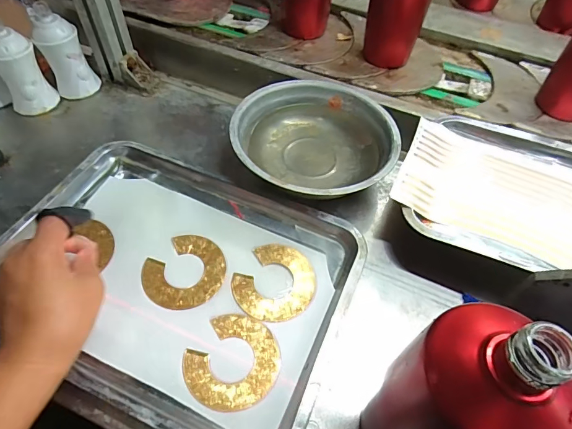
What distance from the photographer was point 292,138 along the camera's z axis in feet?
1.72

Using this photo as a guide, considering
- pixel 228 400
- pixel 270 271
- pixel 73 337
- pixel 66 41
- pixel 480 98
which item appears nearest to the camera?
pixel 73 337

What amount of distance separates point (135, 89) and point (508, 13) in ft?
2.42

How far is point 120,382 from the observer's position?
0.33m

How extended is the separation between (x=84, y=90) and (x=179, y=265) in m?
0.33

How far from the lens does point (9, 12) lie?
0.53m

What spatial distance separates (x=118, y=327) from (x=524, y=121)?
1.864ft

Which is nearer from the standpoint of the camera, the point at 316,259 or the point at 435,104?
the point at 316,259

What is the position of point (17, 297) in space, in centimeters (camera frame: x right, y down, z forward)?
(-19.5, 6.0, 28.4)

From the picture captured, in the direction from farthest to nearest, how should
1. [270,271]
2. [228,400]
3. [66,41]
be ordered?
1. [66,41]
2. [270,271]
3. [228,400]

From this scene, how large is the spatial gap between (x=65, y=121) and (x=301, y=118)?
32.7 centimetres

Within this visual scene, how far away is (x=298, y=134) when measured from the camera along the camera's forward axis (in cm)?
52.9

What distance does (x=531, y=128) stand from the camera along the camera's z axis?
0.53 metres

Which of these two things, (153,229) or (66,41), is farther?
(66,41)

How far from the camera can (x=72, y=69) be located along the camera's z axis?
0.54m

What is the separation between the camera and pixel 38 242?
0.30 m

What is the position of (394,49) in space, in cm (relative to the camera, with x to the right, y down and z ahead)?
(16.5, -25.2, 59.8)

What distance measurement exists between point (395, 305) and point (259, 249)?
0.503 feet

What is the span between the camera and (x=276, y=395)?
336 millimetres

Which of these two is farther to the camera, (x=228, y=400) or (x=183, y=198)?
(x=183, y=198)

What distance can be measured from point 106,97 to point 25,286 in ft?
1.22

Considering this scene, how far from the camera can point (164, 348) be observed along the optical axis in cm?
35.5

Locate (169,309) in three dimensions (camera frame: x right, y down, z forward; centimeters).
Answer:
(-11.3, 9.2, 38.0)
